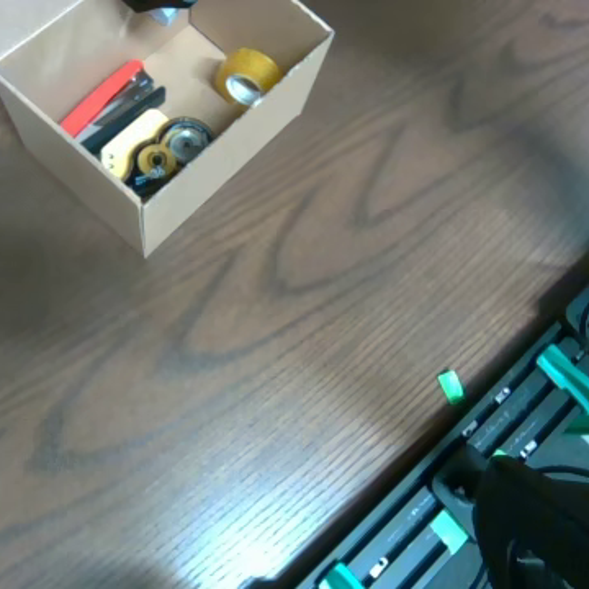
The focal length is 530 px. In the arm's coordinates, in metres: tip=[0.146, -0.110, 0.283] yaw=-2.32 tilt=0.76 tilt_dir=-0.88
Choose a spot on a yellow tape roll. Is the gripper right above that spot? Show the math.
Yellow tape roll: at (247, 74)
Going straight down, the gripper lands at: (174, 461)
Offset right in the picture ~ 0.043 m
Offset up in the picture ~ 0.287 m
Picture right, in the arm's axes = (cos(yaw), sin(yaw)) = (cos(-2.32), sin(-2.32)) = (-0.681, -0.732)
Picture up, in the arm's axes = (-sin(yaw), cos(yaw)) = (0.732, -0.681)
Move = offset right * picture right + offset up * picture up = 0.043 * (-0.681, -0.732) + 0.287 * (0.732, -0.681) = (0.181, -0.227) m
Target = tip + move = (0.146, -0.110) + (0.181, -0.227) = (0.327, -0.337) m
Length of the move = sqrt(0.181**2 + (-0.227)**2) = 0.290 m
Lined up (within 0.02 m)? 0.290 >= 0.02, so no
